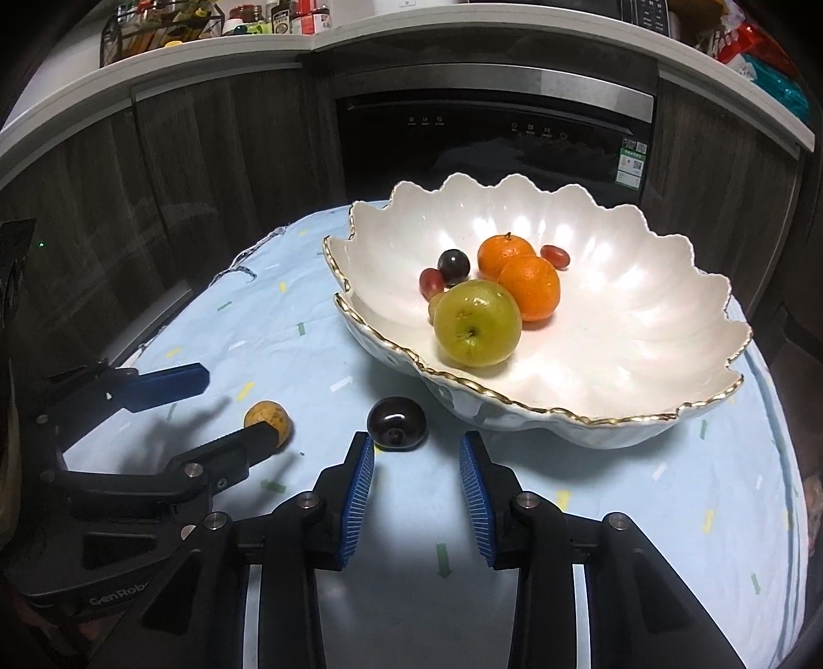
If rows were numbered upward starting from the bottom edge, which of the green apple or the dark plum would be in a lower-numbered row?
the dark plum
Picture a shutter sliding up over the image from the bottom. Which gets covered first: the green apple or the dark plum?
the dark plum
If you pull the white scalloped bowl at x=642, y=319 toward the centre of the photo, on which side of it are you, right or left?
left
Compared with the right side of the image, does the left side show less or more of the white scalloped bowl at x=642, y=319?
less
